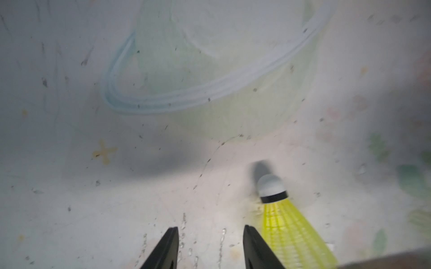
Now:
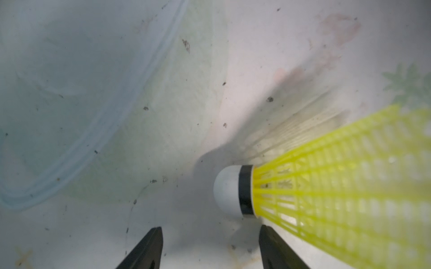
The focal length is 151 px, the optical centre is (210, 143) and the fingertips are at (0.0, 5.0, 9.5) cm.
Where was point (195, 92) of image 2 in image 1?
[286, 96]
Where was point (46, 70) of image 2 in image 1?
[197, 30]
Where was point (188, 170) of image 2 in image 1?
[265, 137]
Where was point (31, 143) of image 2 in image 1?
[159, 70]
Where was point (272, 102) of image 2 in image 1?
[321, 121]
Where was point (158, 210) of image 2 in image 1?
[236, 155]
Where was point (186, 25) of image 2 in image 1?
[296, 58]
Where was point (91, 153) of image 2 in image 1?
[205, 99]
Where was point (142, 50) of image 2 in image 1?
[267, 57]
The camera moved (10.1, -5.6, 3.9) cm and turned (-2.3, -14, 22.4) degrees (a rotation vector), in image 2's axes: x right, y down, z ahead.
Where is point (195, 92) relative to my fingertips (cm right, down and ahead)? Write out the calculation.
Match in image 1: (286, 96)
Lens distortion: small
With the camera's turn undone = (286, 96) rotated by (2.3, 14, -22.4) degrees = (309, 43)
Shift in x = 309 - 195 = 114 px
Pixels from centre = 309 - 210 = 99 px
Depth = (focal length · move right - pixels from centre · move ahead) / shift = (151 · 10.1 - 99 · 3.9) / 114 = (1525.1 - 386.1) / 114 = 1139 / 114 = 10.0 cm
Right of the camera ≈ -1.0 cm
Down from the camera ≈ -3.2 cm
Offset = (right, down, depth) - fingertips = (-1.0, -3.2, 10.0) - (0.0, 5.0, 9.5) = (-1.0, -8.2, 0.5) cm
Would closing now pinch that exact spot? no
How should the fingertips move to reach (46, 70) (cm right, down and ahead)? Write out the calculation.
Match in image 1: (197, 30)
Lens distortion: small
With the camera's turn undone = (197, 30) rotated by (2.3, 14, -22.4) degrees = (190, 30)
Shift in x = 190 - 46 = 144 px
Pixels from centre = 190 - 210 = -20 px
Depth = (focal length · move right - pixels from centre · move ahead) / shift = (151 · 10.1 - (-20) · 3.9) / 144 = (1525.1 - (-78)) / 144 = 1603.1 / 144 = 11.1 cm
Right of the camera ≈ -12.1 cm
Down from the camera ≈ -5.1 cm
Offset = (right, down, depth) - fingertips = (-12.1, -5.1, 11.1) - (0.0, 5.0, 9.5) = (-12.1, -10.1, 1.6) cm
Would closing now pinch that exact spot? no
